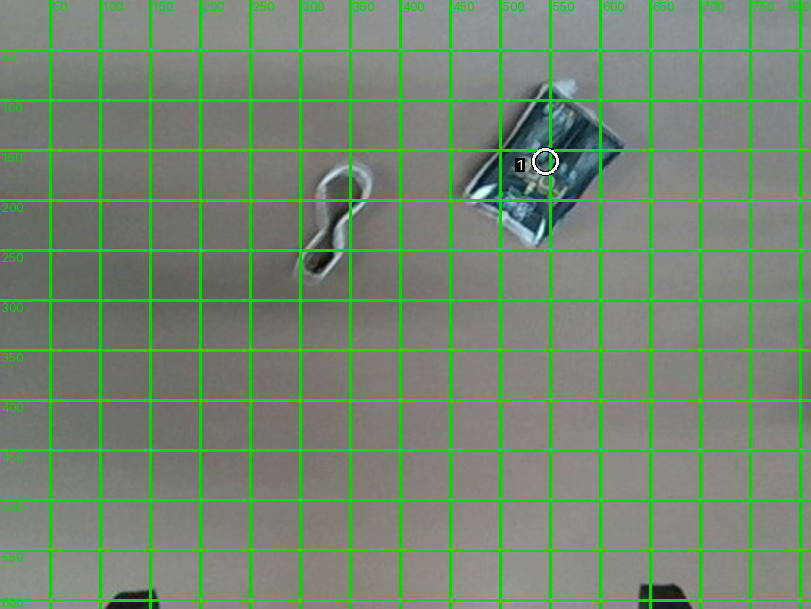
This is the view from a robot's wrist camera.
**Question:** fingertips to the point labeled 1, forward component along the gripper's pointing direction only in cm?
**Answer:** 28.3

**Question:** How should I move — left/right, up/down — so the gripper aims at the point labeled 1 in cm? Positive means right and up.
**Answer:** +6.1, +10.5

